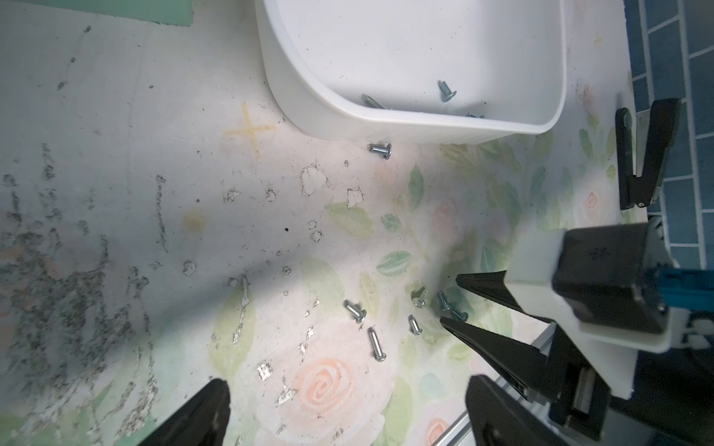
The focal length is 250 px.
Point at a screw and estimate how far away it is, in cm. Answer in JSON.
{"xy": [380, 355], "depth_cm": 20.7}
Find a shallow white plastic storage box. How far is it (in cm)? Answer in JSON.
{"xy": [343, 50], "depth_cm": 18.7}
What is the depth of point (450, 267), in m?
0.245
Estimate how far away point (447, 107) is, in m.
0.236
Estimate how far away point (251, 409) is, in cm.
16.5
